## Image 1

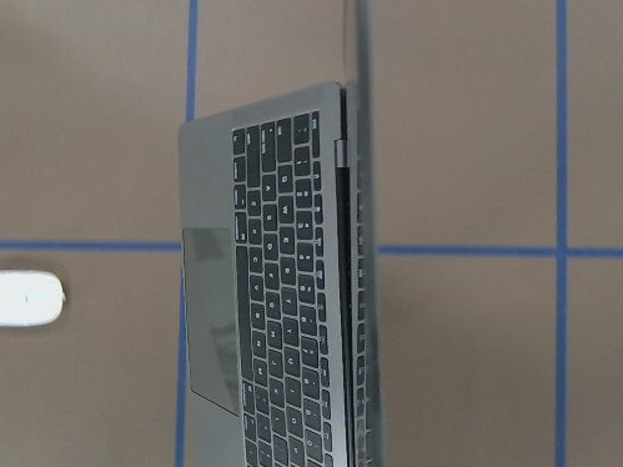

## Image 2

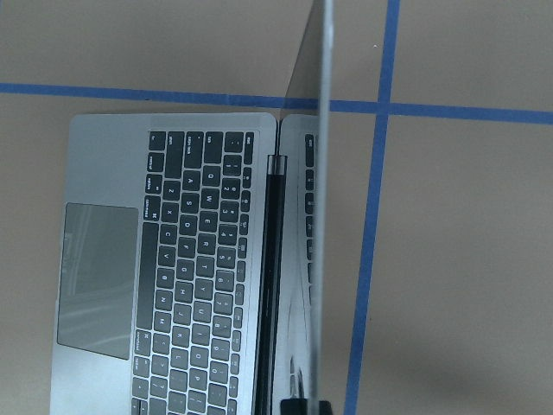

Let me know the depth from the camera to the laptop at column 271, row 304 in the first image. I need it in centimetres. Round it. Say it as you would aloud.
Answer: Thirty-one centimetres.
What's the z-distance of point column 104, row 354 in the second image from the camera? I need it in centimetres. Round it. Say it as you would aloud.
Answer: Thirty-seven centimetres.
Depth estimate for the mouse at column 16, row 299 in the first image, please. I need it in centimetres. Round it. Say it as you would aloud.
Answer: Sixty-eight centimetres.
